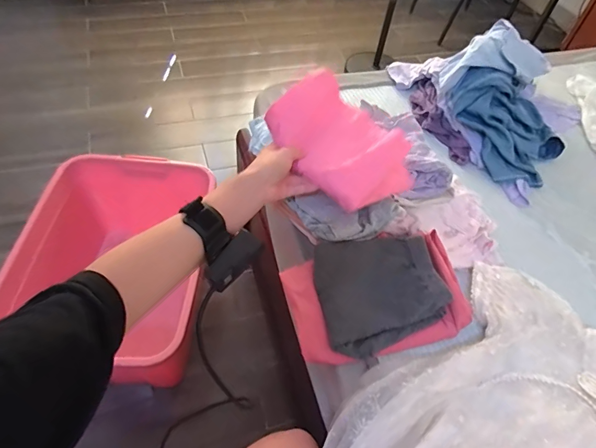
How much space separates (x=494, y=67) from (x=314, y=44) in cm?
147.1

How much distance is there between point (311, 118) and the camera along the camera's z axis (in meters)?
0.595

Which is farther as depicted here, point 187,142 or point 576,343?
point 187,142

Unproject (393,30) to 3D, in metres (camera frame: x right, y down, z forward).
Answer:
(0.550, -1.111, 2.333)

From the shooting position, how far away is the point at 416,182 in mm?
699

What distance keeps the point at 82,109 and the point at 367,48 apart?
51.75 inches

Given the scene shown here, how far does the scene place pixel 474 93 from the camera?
78.8cm

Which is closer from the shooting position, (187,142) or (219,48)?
(187,142)

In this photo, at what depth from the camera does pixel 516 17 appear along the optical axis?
7.688 feet

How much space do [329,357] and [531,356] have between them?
10.94 inches

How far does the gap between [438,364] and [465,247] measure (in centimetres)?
20.8

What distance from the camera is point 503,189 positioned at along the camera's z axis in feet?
2.525

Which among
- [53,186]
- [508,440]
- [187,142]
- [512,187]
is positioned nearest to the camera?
[508,440]

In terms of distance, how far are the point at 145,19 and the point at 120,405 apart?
1897mm

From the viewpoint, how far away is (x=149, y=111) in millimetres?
1644

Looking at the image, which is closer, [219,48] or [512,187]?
[512,187]

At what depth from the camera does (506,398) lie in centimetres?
53.4

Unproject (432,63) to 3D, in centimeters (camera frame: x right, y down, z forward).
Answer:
(30.5, -36.3, 92.3)

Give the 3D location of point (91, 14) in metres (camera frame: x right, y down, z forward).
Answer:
(-1.012, -1.024, 1.991)

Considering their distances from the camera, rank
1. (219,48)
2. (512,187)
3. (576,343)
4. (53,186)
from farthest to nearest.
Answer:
(219,48) → (53,186) → (512,187) → (576,343)

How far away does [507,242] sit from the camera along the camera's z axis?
0.694 m

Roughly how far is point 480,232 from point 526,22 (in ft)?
7.526

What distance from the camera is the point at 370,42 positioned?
78.96 inches
